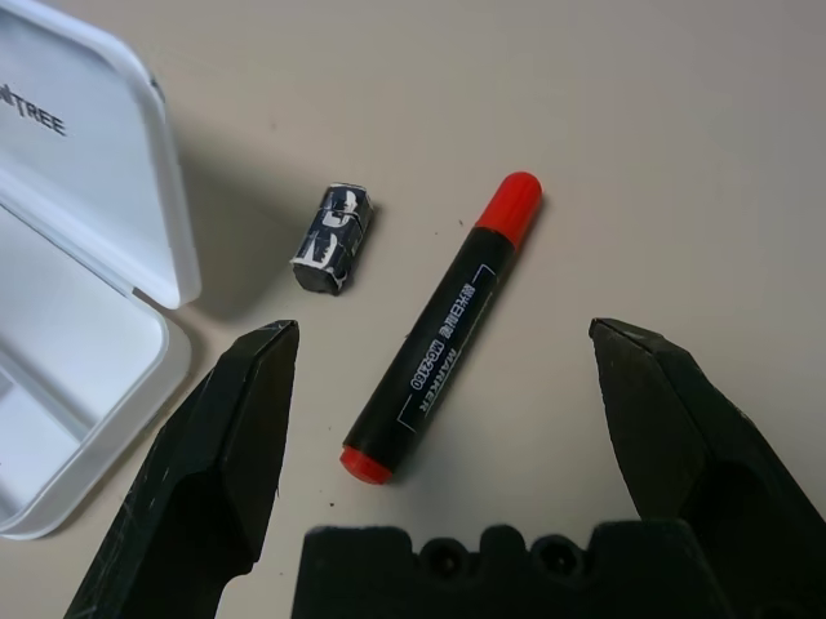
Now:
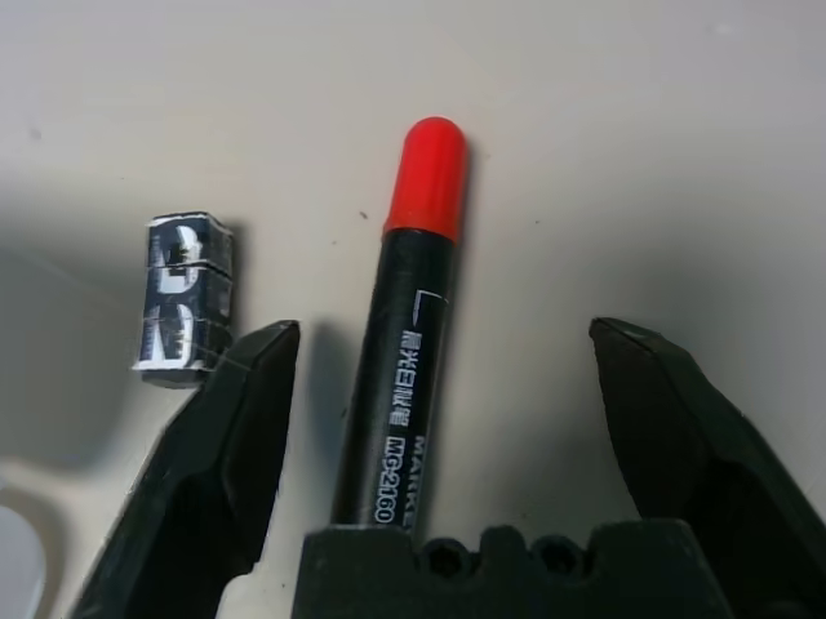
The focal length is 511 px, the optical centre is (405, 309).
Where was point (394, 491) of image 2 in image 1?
[427, 373]
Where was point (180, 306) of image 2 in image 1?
[331, 234]
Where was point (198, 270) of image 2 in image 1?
[349, 217]
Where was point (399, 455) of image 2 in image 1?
[437, 353]
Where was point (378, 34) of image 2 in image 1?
[507, 120]
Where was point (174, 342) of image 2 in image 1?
[321, 253]
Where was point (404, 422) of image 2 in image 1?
[447, 335]
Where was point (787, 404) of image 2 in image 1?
hidden
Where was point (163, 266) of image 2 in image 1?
[329, 209]
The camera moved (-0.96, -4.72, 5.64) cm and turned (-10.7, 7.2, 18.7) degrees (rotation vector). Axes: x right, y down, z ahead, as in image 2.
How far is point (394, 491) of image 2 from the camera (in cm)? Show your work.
Match in image 1: (427, 373)
Lens distortion: small
With the camera's turn undone = (427, 373) rotated by (10.7, -7.2, -18.7) degrees = (368, 279)
Shift in y = 279 - 491 = -212 px
Pixels from centre = 279 - 309 = -30 px
Depth = (focal length * move down - pixels from centre * move ahead) / shift = (511 * (-4.72) - (-30) * 5.64) / (-212) = (-2411.92 - (-169.2)) / (-212) = -2242.72 / (-212) = 10.6 cm
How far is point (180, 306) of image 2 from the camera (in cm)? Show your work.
Match in image 1: (331, 234)
Lens distortion: small
With the camera's turn undone = (331, 234) rotated by (10.7, -7.2, -18.7) degrees = (222, 172)
Shift in y = 172 - 306 = -134 px
Pixels from centre = 172 - 309 = -137 px
Depth = (focal length * move down - pixels from centre * move ahead) / shift = (511 * (-4.72) - (-137) * 5.64) / (-134) = (-2411.92 - (-772.68)) / (-134) = -1639.24 / (-134) = 12.2 cm
